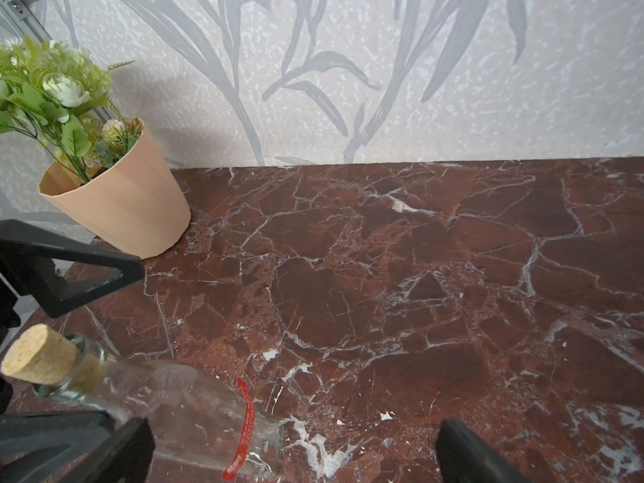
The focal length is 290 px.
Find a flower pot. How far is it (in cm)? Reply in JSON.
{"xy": [131, 205], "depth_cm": 48.8}
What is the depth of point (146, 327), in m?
0.496
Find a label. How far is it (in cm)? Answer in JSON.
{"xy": [244, 449], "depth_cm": 22.1}
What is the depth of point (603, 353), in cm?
29.2
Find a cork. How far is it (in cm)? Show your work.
Location: (41, 356)
Opposite edges: (14, 342), (66, 376)
Span in the image = sqrt((66 - 14)^2 + (376 - 342)^2) = 62 px
Physical span ≈ 2.7 cm
Distance = focal length * physical span / span in the image = 290 * 2.7 / 62 = 12.6 cm
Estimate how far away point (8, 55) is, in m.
0.415
